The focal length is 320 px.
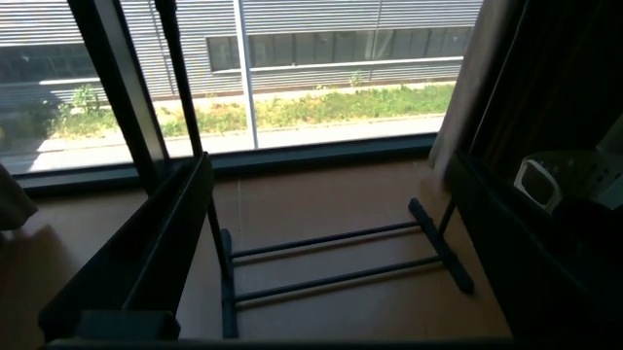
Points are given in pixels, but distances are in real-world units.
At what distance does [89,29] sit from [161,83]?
288 millimetres

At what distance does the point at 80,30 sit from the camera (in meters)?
0.775

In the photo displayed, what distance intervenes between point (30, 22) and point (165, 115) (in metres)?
0.418

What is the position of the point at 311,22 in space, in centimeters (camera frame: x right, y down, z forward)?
(0.7, -50.2, 105.7)

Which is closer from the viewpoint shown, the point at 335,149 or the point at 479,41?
the point at 479,41

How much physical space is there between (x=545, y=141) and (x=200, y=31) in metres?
1.232

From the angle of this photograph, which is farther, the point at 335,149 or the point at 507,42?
the point at 335,149

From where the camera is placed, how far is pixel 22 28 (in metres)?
0.870

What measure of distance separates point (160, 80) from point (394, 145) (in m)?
1.006

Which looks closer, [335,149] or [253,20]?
[253,20]

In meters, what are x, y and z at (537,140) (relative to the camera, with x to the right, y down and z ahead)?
(0.800, -0.116, 1.106)

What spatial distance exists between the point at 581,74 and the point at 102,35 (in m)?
1.349

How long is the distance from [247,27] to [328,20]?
269 mm

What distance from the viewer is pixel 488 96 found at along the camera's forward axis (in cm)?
98.3

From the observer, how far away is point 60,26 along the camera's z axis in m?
0.879

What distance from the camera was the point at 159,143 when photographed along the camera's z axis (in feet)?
3.740

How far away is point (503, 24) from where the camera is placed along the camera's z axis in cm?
84.8

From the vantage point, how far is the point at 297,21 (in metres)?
1.051

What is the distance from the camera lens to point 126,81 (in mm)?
889

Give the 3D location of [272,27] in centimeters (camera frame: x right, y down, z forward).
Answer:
(-12.1, -48.0, 104.4)

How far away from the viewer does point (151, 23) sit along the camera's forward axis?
93.8 cm
